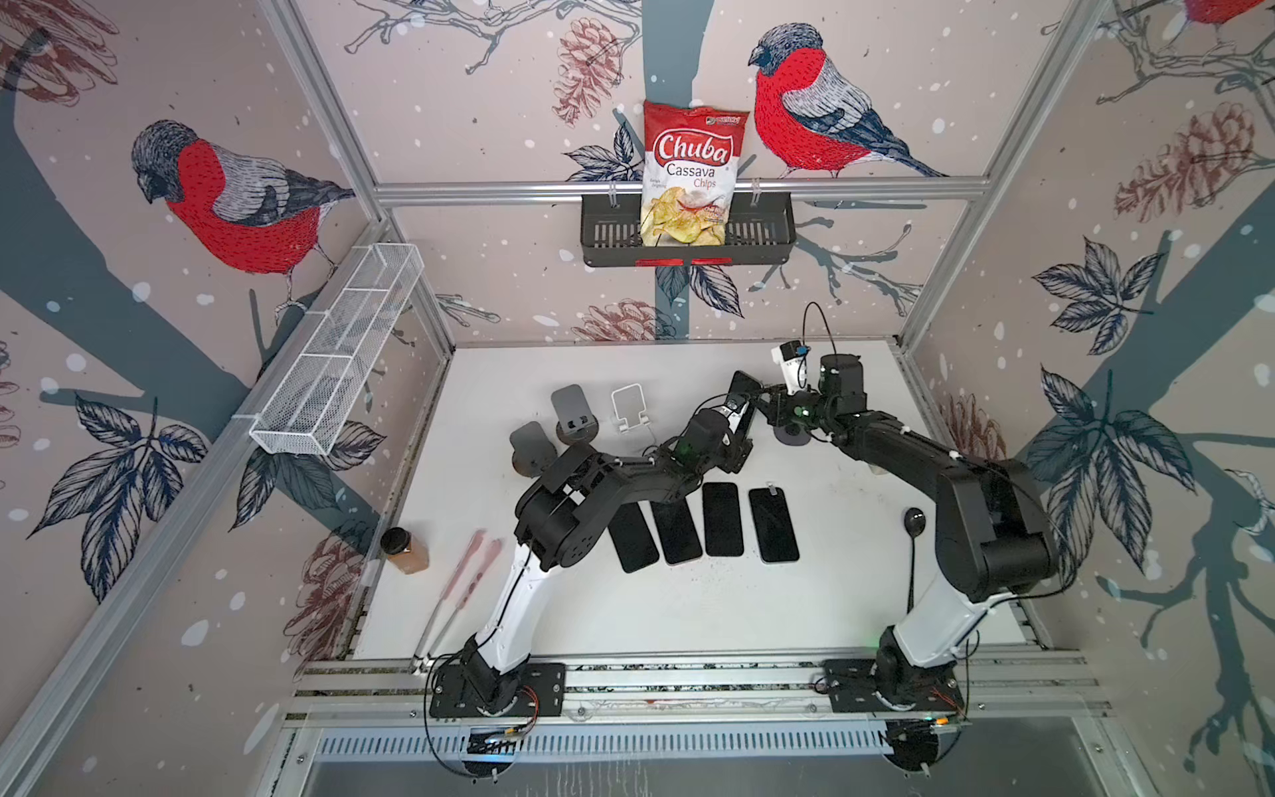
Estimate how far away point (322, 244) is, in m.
0.836
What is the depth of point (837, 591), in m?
0.850
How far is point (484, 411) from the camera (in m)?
1.106
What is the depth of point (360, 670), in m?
0.775
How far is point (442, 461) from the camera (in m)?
1.023
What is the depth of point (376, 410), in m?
0.978
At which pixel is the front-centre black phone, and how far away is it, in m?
(770, 512), 0.943 m
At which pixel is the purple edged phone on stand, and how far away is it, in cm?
(679, 540), 90.2 cm
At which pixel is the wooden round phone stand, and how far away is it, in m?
(576, 422), 1.011 m
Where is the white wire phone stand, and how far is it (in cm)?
(629, 403), 99.7 cm
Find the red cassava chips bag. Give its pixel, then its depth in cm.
(685, 201), 87.9 cm
